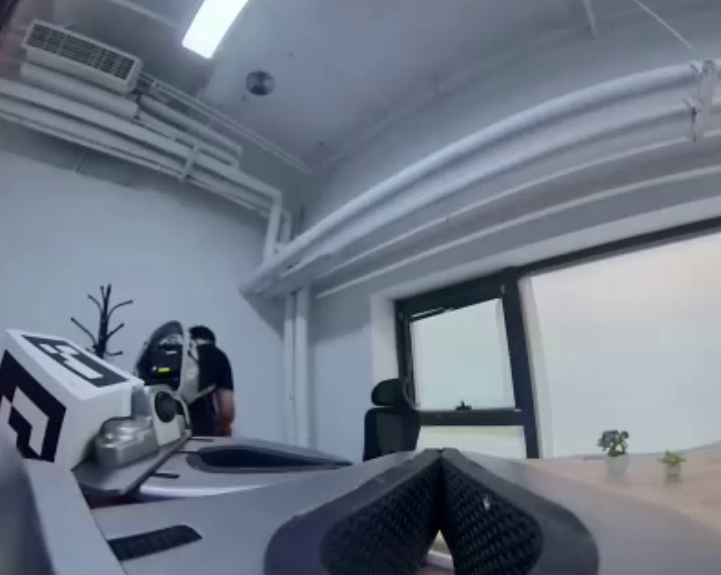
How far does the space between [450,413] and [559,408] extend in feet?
2.29

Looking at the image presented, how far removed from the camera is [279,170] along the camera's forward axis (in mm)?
2703

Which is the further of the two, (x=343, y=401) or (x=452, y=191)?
(x=343, y=401)

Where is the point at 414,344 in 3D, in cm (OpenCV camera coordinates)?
(38.8, 42.5, 198.2)

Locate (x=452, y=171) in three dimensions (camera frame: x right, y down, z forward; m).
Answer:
(0.357, -0.488, 1.061)

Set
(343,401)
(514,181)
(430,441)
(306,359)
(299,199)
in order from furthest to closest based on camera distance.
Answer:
(299,199), (306,359), (343,401), (430,441), (514,181)

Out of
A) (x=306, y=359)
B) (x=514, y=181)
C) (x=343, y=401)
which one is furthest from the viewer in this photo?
(x=306, y=359)

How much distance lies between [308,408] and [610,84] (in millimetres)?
2579

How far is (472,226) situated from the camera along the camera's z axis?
4.820 ft

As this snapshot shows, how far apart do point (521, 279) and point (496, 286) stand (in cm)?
16.5

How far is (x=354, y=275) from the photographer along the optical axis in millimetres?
2169

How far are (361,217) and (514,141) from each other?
0.80 meters

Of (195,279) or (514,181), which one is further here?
(195,279)

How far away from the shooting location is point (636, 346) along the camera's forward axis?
915 mm

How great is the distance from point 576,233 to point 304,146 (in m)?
2.44

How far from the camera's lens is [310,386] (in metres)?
2.25

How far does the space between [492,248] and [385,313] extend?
3.099 ft

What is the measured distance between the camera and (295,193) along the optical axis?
278.8cm

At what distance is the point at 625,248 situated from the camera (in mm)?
1019

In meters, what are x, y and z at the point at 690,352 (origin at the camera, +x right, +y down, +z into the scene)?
(1.563, 0.278, 0.686)

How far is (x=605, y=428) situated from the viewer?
3.056 ft

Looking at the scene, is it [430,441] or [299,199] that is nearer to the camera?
[430,441]

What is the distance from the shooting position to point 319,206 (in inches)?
103.58
